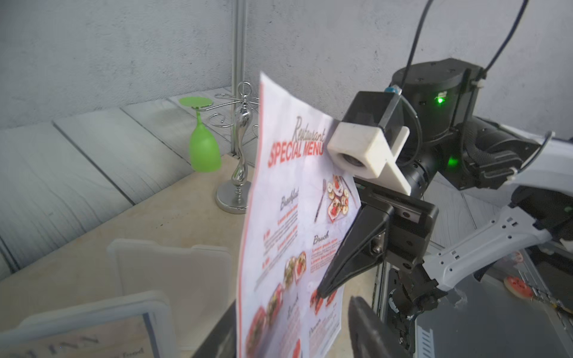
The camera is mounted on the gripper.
From the camera's viewpoint, the closer of the point at 223,273 and the point at 107,165 is the point at 223,273.
The distance from the camera to the point at 460,164 is 21.6 cm.
Between the point at 433,345 and the point at 326,249, the one that comes first in depth is the point at 326,249.
The 3D distance between the point at 433,345 and the point at 460,164 comes to 47.1 cm.
The distance of the point at 94,252 from the point at 223,273 is about 36.8 cm.
The z-distance from the camera to the point at 84,210 is 47.0 cm.
The point at 94,252 lies at roughly 45.0 cm from the camera.
